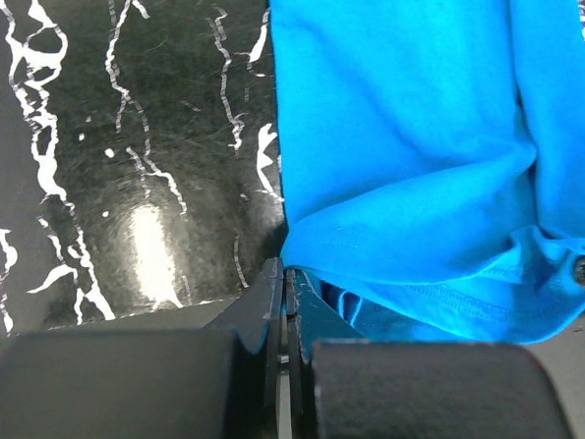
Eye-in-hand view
the point at (194, 21) distance to camera	18.9 centimeters
d(the point at (416, 80), the point at (47, 189))	19.2 centimeters
the point at (343, 339) distance to camera	7.8 centimeters
the point at (213, 292) depth from viewpoint	19.3 centimeters
the point at (478, 96) ↔ the point at (213, 292) distance	16.9 centimeters
